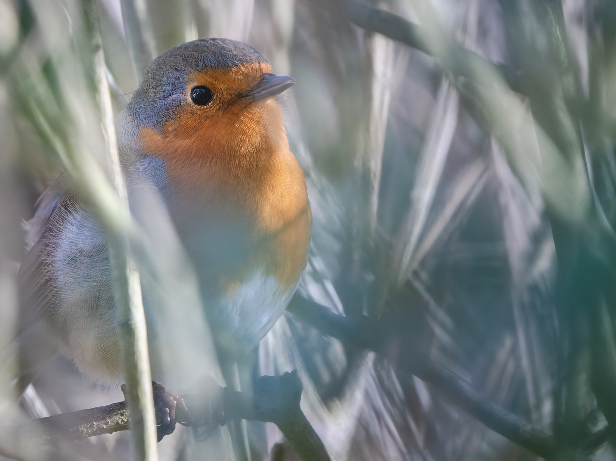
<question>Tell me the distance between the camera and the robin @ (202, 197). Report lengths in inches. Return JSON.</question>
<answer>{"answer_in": 10.5}</answer>
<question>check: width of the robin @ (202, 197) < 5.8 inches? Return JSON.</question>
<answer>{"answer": true}</answer>
